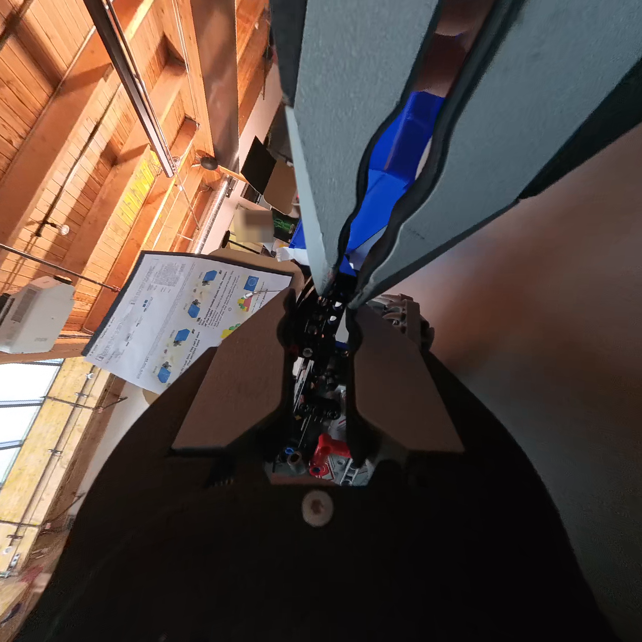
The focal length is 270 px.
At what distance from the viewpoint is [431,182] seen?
0.070 meters

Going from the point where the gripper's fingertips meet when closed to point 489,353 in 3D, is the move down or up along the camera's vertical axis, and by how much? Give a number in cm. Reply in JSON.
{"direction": "down", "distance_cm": 3.2}

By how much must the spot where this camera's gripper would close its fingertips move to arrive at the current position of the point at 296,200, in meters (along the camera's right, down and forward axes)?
(-0.185, -0.904, 1.906)

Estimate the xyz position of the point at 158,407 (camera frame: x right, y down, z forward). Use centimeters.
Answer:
(-4.4, 2.4, 7.3)

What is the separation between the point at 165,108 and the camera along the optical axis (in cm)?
423.4

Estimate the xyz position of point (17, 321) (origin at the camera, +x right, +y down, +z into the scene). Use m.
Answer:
(-2.679, 0.004, 2.378)

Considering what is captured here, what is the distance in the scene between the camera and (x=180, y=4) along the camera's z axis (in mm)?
3544

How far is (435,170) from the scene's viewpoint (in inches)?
2.71

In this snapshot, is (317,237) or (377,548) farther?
(317,237)

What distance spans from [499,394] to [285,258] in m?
0.475

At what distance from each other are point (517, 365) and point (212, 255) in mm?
585

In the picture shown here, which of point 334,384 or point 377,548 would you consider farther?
point 334,384

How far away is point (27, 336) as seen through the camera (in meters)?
2.461

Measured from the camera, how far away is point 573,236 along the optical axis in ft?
0.394

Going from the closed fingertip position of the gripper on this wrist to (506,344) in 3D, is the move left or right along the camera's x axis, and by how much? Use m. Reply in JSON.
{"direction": "right", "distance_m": 0.091}

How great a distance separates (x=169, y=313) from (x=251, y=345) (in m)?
0.543

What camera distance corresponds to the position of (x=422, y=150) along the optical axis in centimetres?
27.0

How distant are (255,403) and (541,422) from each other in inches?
4.33

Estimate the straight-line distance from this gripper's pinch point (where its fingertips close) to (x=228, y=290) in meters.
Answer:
0.433

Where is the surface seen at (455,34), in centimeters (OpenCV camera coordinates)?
(4.1, -8.8, 8.3)

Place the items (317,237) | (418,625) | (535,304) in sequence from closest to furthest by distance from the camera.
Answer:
1. (418,625)
2. (317,237)
3. (535,304)

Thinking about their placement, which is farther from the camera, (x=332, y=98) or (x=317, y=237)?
(x=317, y=237)

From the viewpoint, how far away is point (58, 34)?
8.589ft

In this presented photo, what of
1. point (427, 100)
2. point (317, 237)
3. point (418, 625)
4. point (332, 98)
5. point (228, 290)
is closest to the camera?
point (418, 625)

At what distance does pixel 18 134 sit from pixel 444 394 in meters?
4.307

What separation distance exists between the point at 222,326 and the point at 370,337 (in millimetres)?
467

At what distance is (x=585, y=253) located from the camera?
0.369ft
